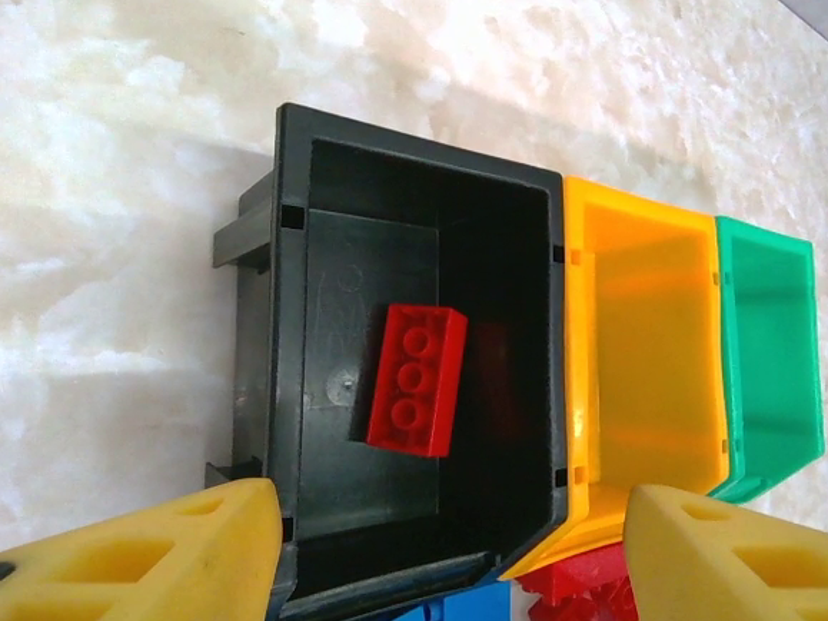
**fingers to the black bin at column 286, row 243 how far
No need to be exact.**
The fingertips are 0.10 m from the black bin at column 286, row 243.

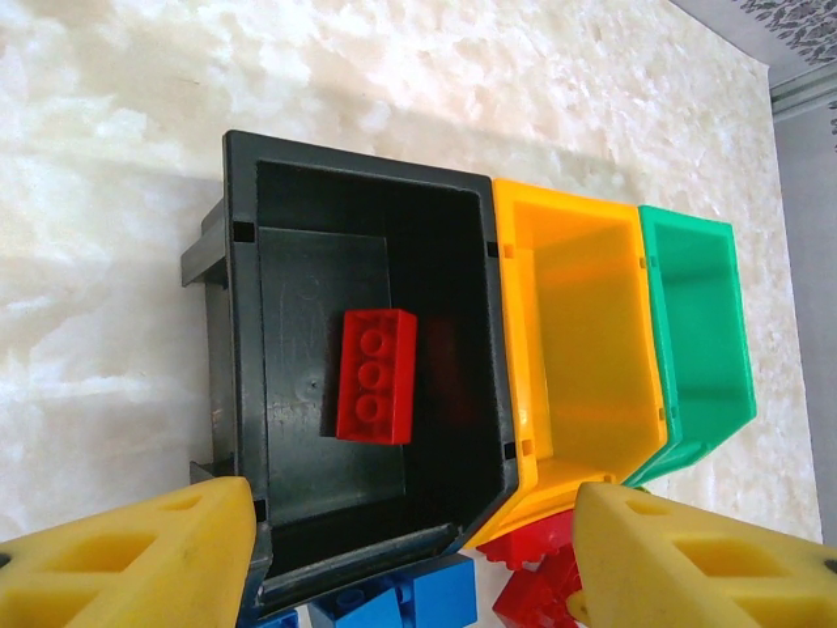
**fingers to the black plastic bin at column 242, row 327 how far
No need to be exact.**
The fingertips are 0.09 m from the black plastic bin at column 242, row 327.

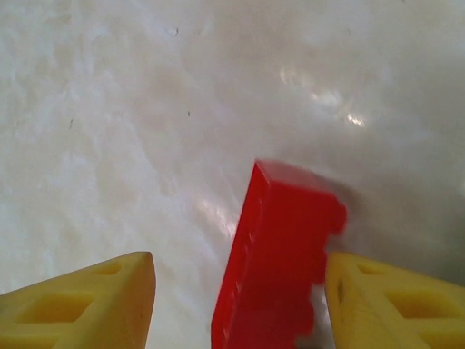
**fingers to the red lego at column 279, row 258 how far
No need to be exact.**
The fingertips are 0.01 m from the red lego at column 279, row 258.

